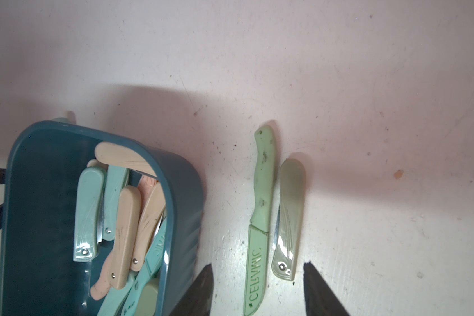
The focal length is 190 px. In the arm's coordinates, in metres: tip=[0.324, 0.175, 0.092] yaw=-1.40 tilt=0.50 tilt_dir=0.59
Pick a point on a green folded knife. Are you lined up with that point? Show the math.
Green folded knife: at (288, 214)
Where the gripper would land: (281, 228)
Error right in the image ≈ 0.006 m
Error up in the image ≈ 0.012 m
Image right, in the arm's axes = (cos(yaw), sin(yaw)) = (cos(-1.40), sin(-1.40)) = (0.170, -0.985)
Image up, in the arm's axes = (-sin(yaw), cos(yaw)) = (0.985, 0.170)
Move = error right × image right + error up × image up = 0.006 × (0.170, -0.985) + 0.012 × (0.985, 0.170) = (0.013, -0.004) m
Target = tip + move = (0.324, 0.175) + (0.013, -0.004) = (0.337, 0.171) m
Length of the move = √(0.013² + (-0.004)²) = 0.014 m
Lined up (within 0.02 m)? 0.014 < 0.02, so yes
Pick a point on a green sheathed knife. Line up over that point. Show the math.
Green sheathed knife: at (264, 179)
Where the gripper would land: (281, 228)
Error right in the image ≈ -0.015 m
Error up in the image ≈ 0.040 m
Image right, in the arm's axes = (cos(yaw), sin(yaw)) = (cos(-1.40), sin(-1.40)) = (0.170, -0.985)
Image up, in the arm's axes = (-sin(yaw), cos(yaw)) = (0.985, 0.170)
Move = error right × image right + error up × image up = -0.015 × (0.170, -0.985) + 0.040 × (0.985, 0.170) = (0.037, 0.022) m
Target = tip + move = (0.324, 0.175) + (0.037, 0.022) = (0.361, 0.197) m
Length of the move = √(0.037² + 0.022²) = 0.043 m
Already lined up (within 0.02 m)? 0.043 ≥ 0.02, so no
